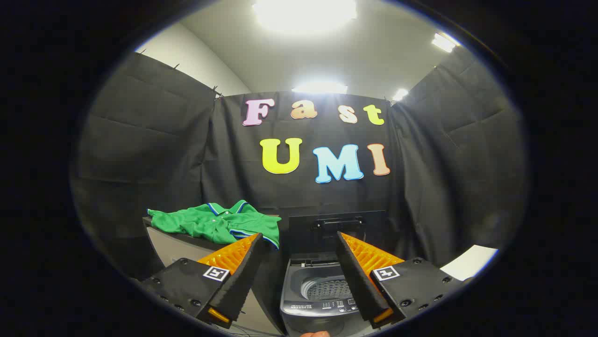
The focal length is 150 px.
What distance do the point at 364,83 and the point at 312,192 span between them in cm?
277.0

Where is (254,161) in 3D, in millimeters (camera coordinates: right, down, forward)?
(-362, -119, 1114)

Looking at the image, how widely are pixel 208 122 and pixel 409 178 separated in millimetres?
1757

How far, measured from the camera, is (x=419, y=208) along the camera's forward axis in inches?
33.36

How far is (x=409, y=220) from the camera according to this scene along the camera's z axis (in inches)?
35.10

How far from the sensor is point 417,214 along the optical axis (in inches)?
32.94

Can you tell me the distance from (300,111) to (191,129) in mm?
945

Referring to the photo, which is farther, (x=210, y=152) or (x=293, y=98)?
(x=293, y=98)

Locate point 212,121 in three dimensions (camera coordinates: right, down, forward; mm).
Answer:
(-782, -530, 1081)

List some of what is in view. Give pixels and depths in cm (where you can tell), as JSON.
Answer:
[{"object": "green shirt", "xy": [217, 225], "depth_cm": 28.5}, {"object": "washing machine", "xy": [322, 299]}, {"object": "grey cabinet", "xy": [180, 248]}]

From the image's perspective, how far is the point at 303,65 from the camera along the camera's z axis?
1.924 m

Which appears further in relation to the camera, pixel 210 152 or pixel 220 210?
pixel 210 152

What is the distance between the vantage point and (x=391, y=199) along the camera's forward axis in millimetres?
1094

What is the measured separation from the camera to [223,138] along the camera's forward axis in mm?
1070

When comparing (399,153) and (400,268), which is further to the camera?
(399,153)

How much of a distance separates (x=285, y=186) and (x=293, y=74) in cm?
241.7

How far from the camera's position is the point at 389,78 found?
200.2cm

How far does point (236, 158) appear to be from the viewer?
1.080 m
